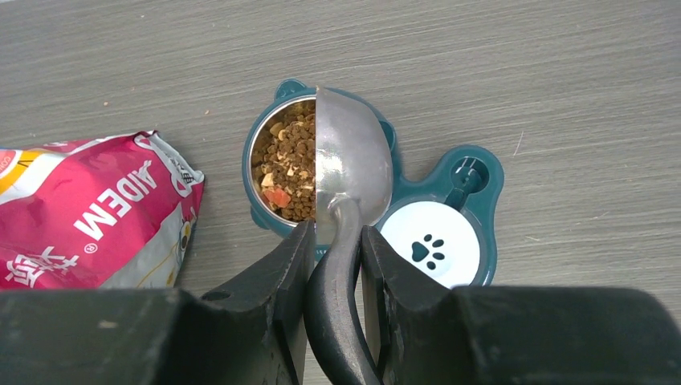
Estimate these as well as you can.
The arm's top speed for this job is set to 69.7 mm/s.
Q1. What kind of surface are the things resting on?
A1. They are on a greyish-brown surface with a wood-grain look.

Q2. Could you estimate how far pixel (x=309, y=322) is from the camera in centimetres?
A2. Depth: 10.4 cm.

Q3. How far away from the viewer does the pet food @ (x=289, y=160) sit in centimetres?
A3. The camera is 31.2 cm from the pet food @ (x=289, y=160).

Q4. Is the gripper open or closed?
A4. It is closed around the handle of a tool.

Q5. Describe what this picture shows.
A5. A black gripper holds a metal scoop over a bowl of brown kibble in a teal holder with a paw print on a white disc, with a pink and white bag to the left.

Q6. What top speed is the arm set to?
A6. 69.7 mm/s

